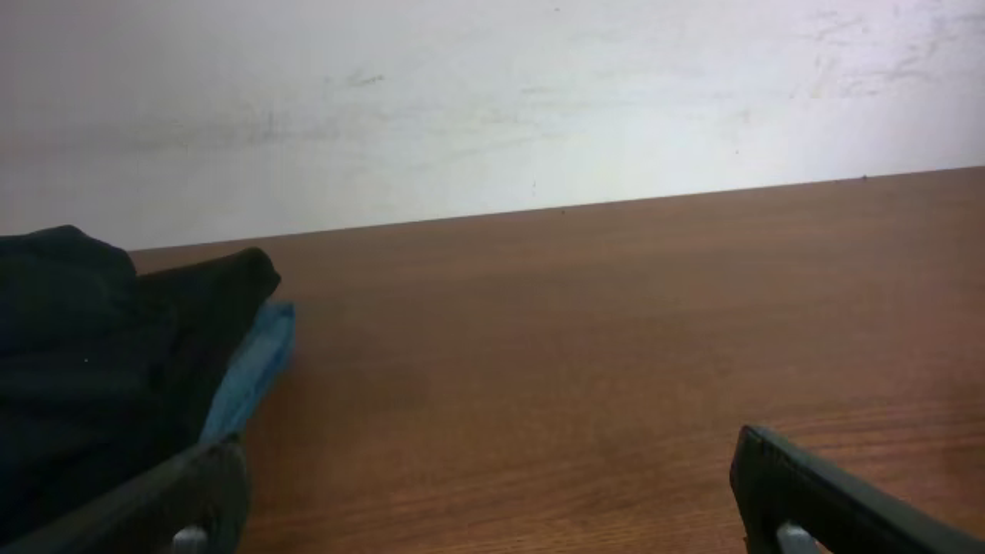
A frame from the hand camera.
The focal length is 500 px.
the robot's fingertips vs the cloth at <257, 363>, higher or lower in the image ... Lower.
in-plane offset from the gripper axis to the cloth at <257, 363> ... 17 centimeters left, 14 centimeters down.
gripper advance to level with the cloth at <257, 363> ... 22 centimeters.
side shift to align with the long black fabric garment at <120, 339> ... 15 centimeters left.
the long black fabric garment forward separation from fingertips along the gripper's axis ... 10 centimeters.
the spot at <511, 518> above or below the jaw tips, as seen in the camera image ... Below.
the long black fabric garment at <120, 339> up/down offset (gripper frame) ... 4 centimeters down.
